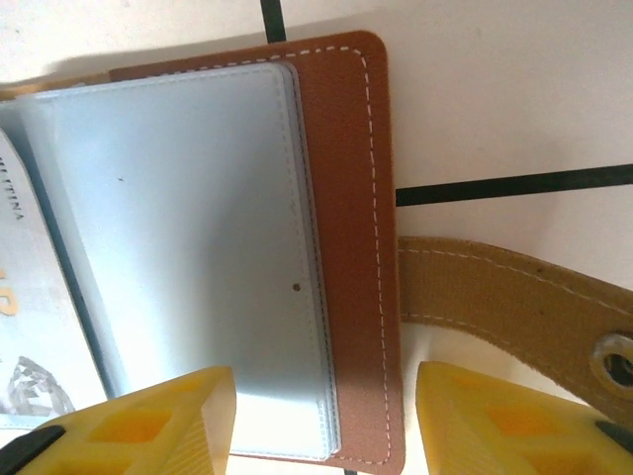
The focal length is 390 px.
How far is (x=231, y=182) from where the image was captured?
7.7 cm

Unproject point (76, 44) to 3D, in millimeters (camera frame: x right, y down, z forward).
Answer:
(-53, -44, 86)

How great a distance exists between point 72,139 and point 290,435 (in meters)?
0.086

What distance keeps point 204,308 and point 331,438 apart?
47mm

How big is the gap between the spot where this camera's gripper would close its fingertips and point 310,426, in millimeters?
13

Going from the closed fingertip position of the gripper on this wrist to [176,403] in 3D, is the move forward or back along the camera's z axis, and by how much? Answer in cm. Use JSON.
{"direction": "back", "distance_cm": 2.1}

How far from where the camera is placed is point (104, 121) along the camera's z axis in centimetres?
7.8

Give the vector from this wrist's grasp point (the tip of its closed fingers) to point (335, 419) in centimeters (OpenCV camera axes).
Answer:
(0.3, 1.0, 0.4)

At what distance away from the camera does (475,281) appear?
0.079 m

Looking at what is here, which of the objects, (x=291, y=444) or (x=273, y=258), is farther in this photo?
(x=291, y=444)

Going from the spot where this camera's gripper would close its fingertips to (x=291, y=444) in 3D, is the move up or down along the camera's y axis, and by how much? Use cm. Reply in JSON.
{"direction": "down", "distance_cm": 1.9}

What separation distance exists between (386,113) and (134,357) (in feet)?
0.278

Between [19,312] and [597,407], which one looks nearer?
[597,407]

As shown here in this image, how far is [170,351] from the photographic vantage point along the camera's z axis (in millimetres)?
96

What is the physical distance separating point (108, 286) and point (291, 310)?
45 millimetres

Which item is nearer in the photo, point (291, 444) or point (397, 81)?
point (397, 81)

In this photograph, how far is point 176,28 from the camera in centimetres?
8.0

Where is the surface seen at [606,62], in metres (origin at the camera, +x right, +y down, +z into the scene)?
(0.051, -0.031, 0.067)

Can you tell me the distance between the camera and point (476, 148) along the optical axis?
77 millimetres

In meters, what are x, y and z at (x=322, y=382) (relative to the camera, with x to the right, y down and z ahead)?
(0.002, 0.033, 0.091)

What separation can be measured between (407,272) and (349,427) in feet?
0.143

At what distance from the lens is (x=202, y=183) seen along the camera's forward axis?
7.8 cm

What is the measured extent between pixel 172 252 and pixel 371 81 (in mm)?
54

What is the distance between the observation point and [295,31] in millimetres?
76

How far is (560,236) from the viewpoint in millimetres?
79
